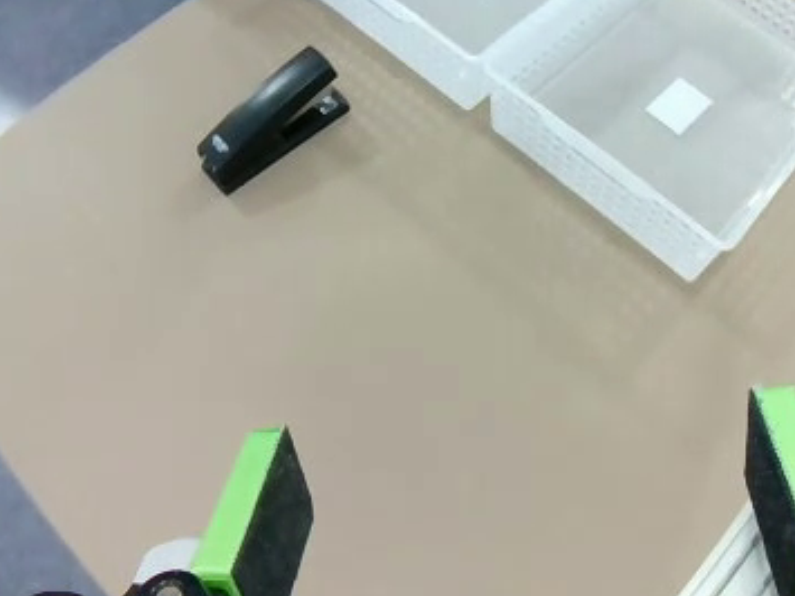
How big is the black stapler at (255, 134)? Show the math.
True span ≈ 11.7 cm
Edges: (206, 173), (335, 73)
Span in the image = sqrt((335 - 206)^2 + (173 - 73)^2) = 163 px
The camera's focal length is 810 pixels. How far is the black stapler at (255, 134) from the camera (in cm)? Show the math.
Depth = focal length * true span / span in the image = 810 * 11.7 / 163 = 58.1 cm
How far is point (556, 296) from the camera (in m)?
0.55
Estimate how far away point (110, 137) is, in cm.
59.9
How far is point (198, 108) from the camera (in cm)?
61.7
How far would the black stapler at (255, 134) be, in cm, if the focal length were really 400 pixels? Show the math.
Depth = focal length * true span / span in the image = 400 * 11.7 / 163 = 28.7 cm
